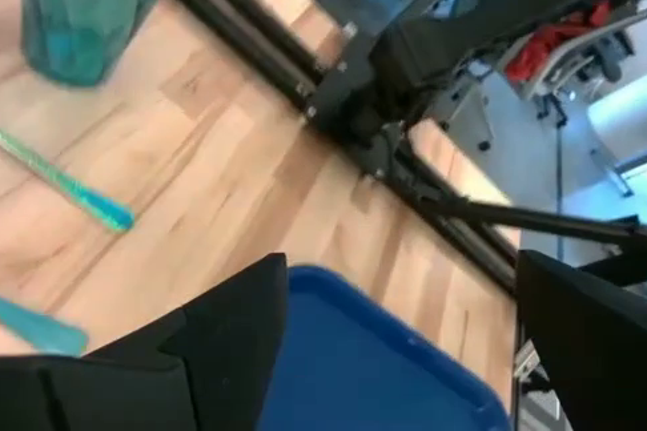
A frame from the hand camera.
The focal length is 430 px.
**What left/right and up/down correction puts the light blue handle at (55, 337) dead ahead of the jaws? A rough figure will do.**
21 centimetres left / 12 centimetres down

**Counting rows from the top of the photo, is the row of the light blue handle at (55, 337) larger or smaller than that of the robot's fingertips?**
larger

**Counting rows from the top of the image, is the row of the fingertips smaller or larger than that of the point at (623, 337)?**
smaller

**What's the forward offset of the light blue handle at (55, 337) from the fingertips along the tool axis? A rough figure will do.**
13 centimetres

